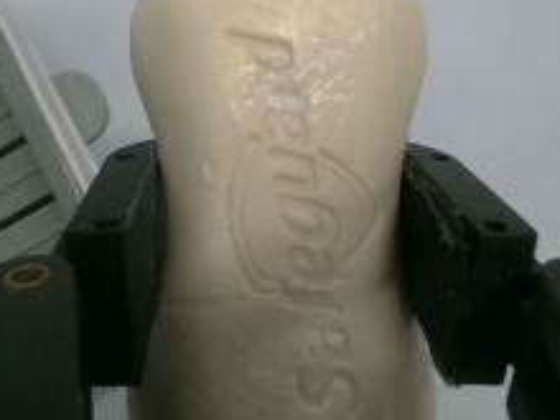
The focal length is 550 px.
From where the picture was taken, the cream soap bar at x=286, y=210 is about 3.0 inches away.
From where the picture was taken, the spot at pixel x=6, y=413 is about 1.9 inches away.
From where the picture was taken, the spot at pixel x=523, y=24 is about 7.8 inches away.
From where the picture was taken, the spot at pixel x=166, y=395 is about 3.1 inches away.
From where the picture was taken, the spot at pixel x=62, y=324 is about 2.4 inches away.
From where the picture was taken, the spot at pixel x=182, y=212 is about 3.1 inches away.
